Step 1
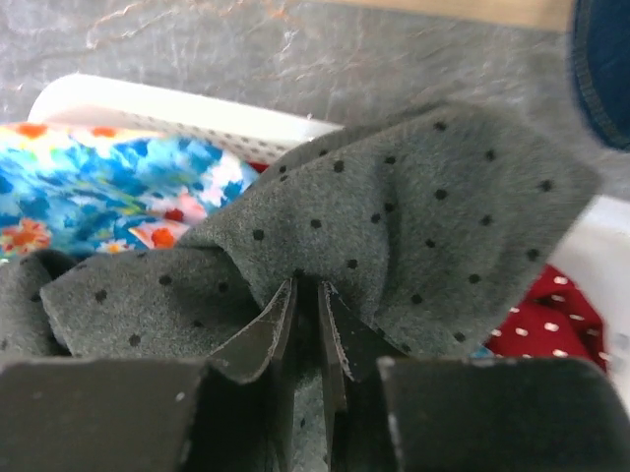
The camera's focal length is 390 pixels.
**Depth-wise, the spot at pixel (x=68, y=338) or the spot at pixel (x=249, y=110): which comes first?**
spot at pixel (x=68, y=338)

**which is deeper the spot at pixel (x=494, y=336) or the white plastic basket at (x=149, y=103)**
white plastic basket at (x=149, y=103)

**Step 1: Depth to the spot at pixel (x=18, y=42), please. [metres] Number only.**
0.373

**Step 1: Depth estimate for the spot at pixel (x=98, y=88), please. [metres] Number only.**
0.215

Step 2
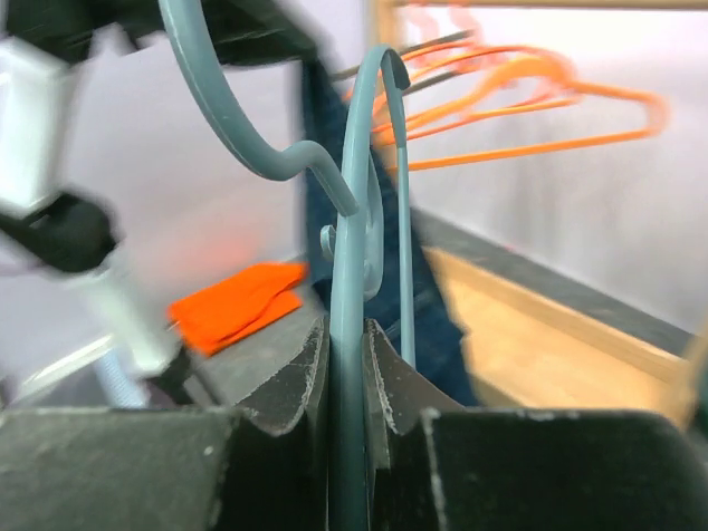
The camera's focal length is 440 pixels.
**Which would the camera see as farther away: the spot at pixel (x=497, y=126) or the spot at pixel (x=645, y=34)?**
spot at pixel (x=497, y=126)

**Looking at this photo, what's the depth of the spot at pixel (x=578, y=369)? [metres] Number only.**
0.738

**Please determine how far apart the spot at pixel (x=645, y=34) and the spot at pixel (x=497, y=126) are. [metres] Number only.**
0.308

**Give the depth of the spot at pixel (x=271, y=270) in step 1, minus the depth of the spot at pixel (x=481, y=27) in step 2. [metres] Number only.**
-0.711

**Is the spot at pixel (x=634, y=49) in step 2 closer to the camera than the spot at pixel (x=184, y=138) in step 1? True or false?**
false

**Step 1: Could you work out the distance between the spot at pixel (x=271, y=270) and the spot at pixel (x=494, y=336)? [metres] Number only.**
0.103

